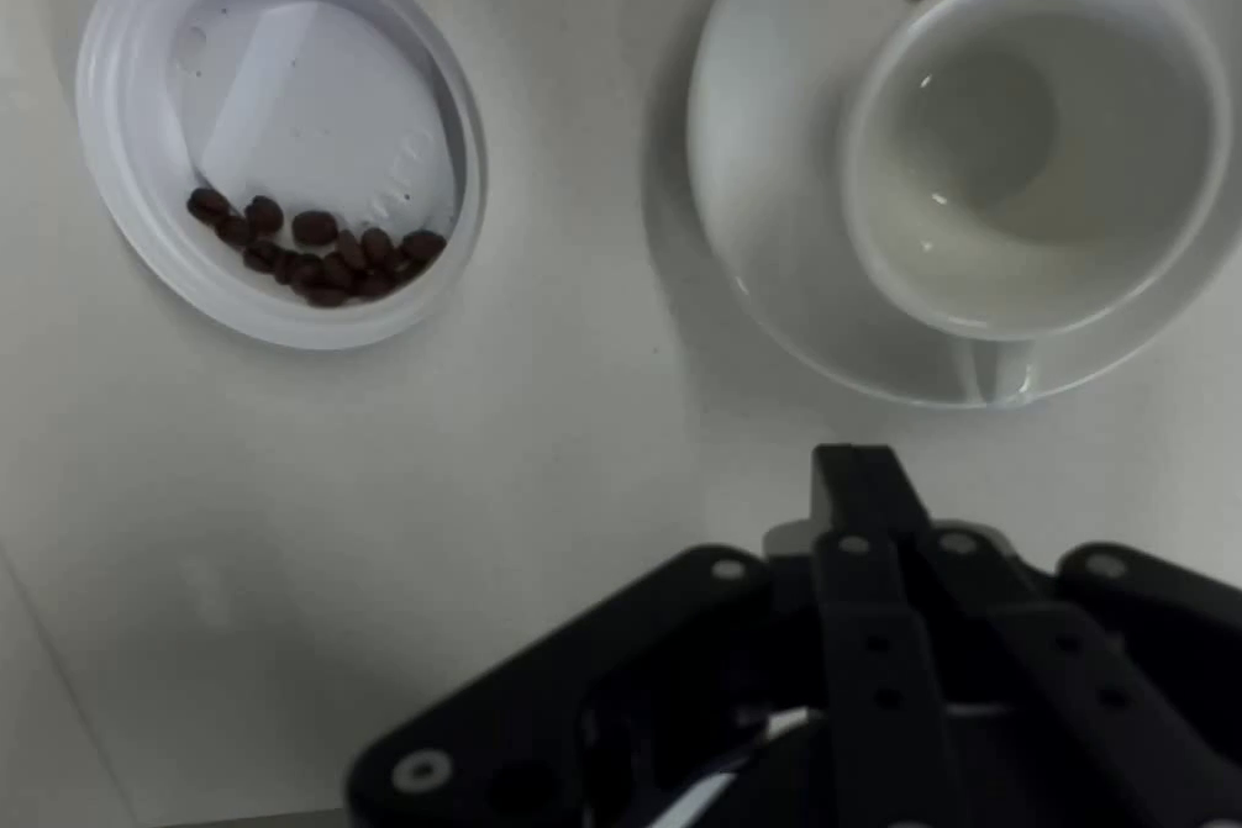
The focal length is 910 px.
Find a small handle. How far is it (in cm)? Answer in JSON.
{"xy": [1001, 372], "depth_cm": 20.6}
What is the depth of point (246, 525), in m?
0.265
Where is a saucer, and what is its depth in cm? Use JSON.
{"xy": [766, 148], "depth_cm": 19.1}
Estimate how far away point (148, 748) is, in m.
0.306
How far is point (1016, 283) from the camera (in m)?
0.180
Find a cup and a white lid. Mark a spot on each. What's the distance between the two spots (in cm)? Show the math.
Cup: pixel (1035, 162), depth ≈ 19.2 cm
White lid: pixel (321, 99), depth ≈ 21.2 cm
Difference in the image plane ≈ 16.1 cm
Depth difference = 21.2 − 19.2 = 2.0 cm
Total distance = √(difference in the image plane² + depth difference²) = √(16.1² + 2.0²) = 16.2 cm
